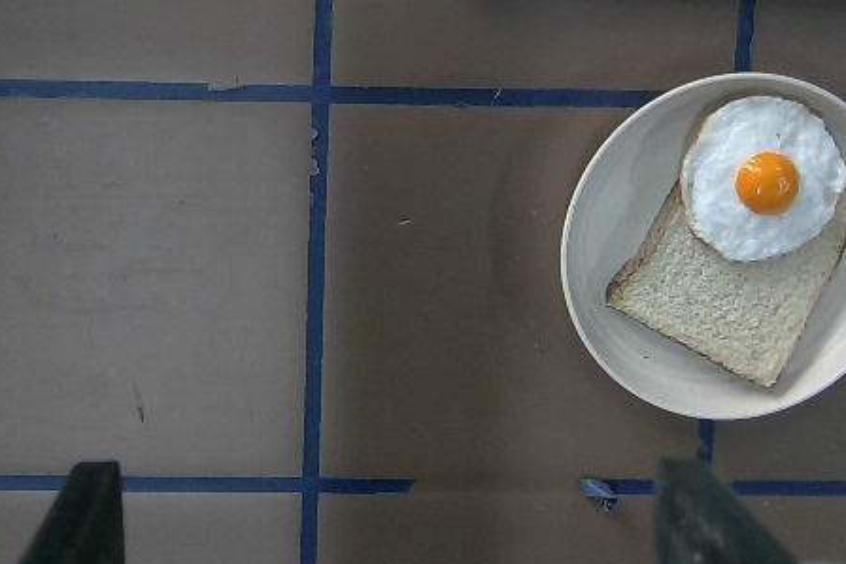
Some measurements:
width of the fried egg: 8.8 cm
